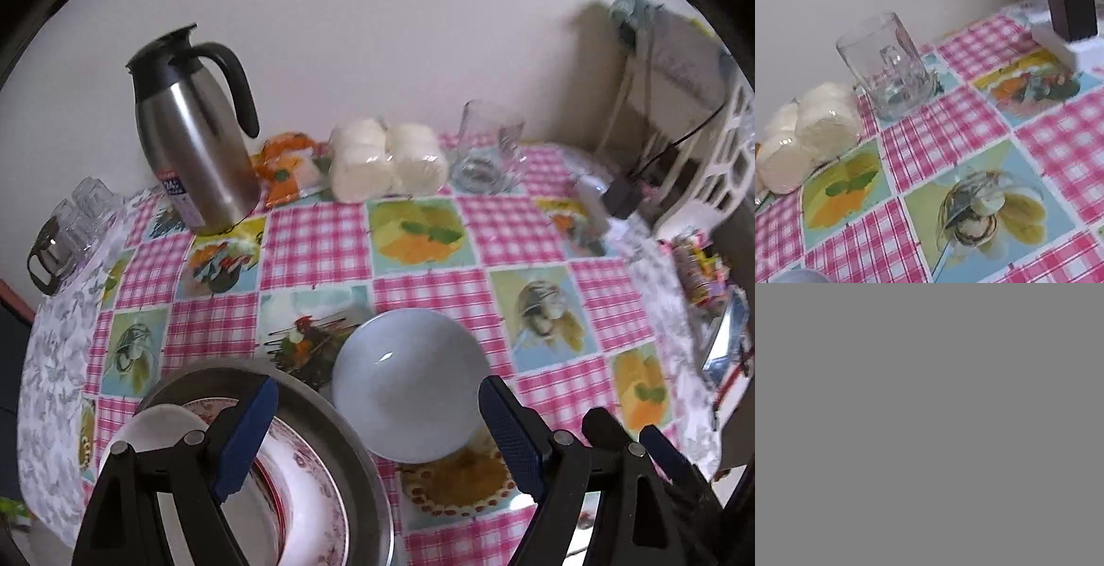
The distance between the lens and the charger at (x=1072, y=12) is 30.5 cm.
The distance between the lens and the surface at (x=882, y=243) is 28.0 cm.
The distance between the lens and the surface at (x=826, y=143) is 39.1 cm.
